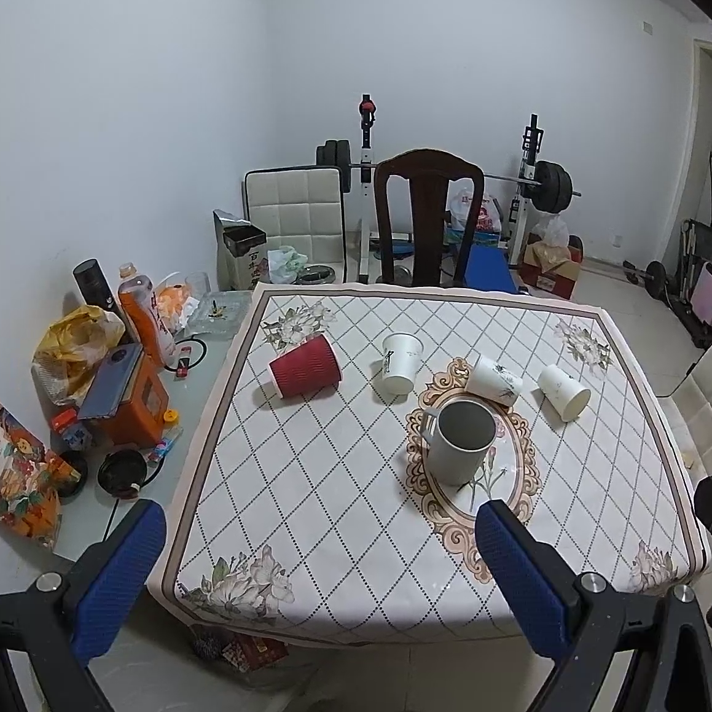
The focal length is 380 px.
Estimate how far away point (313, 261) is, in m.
1.528
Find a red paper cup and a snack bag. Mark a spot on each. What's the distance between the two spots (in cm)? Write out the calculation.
Red paper cup: at (309, 367), depth ≈ 59.7 cm
Snack bag: at (6, 478), depth ≈ 39.8 cm
Offset in the image plane ≈ 46.7 cm
Depth offset = 59.7 − 39.8 = 19.9 cm
Total distance = √(offset in the image plane² + depth offset²) = √(46.7² + 19.9²) = 50.8 cm
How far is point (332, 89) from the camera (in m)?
1.698
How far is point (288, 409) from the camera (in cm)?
62.5
